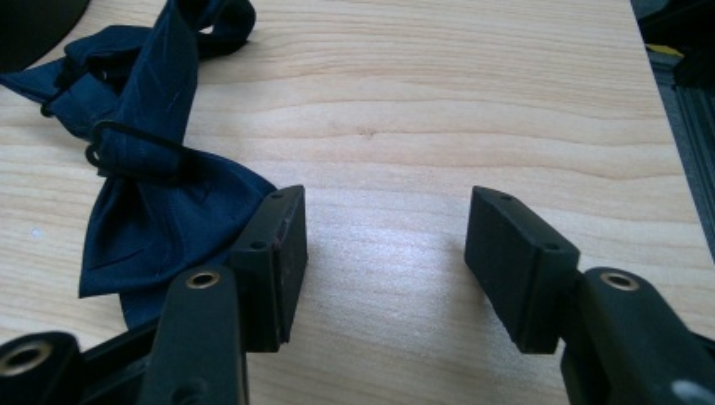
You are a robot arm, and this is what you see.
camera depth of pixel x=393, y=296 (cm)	10.5
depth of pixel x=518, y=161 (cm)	12.8
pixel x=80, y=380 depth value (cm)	5.5
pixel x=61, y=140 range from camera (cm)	13.1
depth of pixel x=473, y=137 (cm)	13.3
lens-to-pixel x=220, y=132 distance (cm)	13.4
